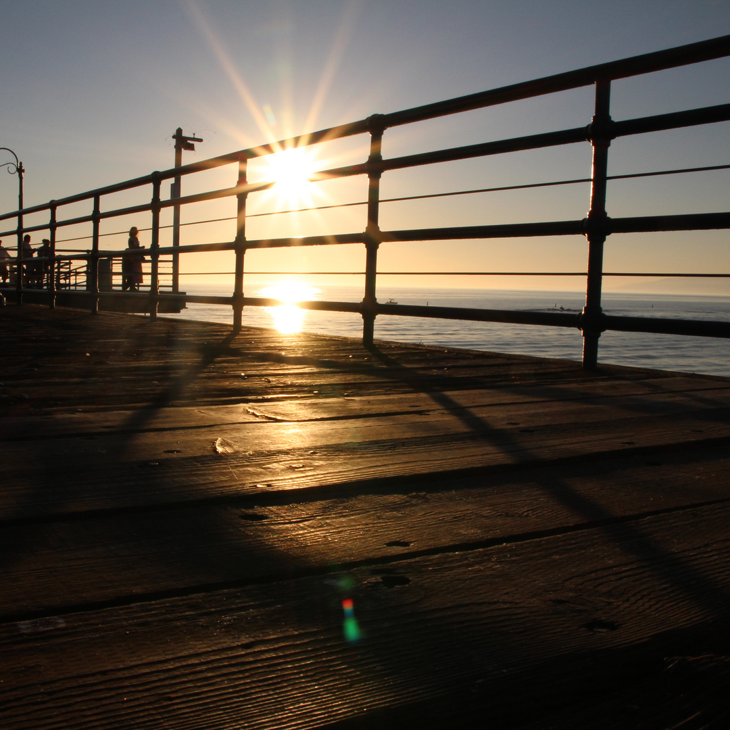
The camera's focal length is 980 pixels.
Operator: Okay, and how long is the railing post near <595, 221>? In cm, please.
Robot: 107 cm
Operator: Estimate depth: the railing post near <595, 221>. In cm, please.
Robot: 361 cm
